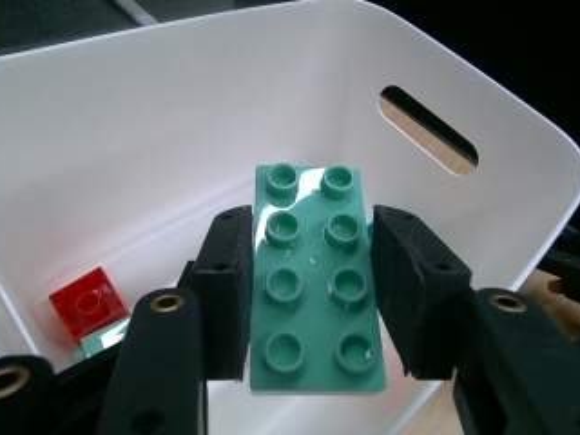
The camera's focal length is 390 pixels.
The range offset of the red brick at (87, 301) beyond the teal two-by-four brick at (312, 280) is 106 mm.
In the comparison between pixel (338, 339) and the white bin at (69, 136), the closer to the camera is pixel (338, 339).
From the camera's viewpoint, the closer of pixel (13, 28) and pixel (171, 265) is pixel (171, 265).
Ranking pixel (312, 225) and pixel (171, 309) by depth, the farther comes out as pixel (312, 225).
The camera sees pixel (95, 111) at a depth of 183 mm.
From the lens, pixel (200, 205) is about 294 mm away.
